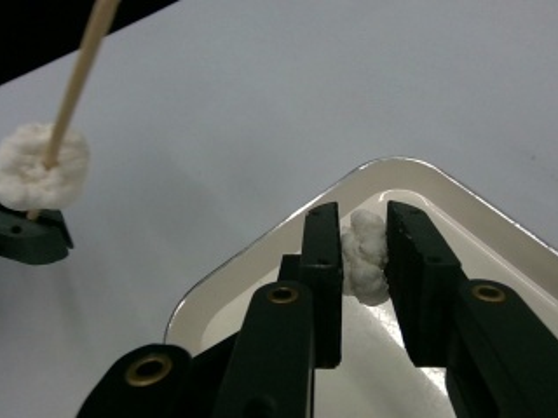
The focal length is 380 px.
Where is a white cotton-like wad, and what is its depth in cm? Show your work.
Pixel: (30, 187)
Endpoints: (38, 124), (38, 208)
Apparent size = 208 - 124 = 84 px
Real size ≈ 2.6 cm
Distance from the camera = focal length * real size / apparent size = 380 * 2.6 / 84 = 11.8 cm
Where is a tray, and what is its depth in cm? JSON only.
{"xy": [375, 387], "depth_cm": 14.7}
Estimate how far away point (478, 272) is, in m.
0.17
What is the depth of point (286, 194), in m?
0.22
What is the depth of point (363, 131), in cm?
23.5
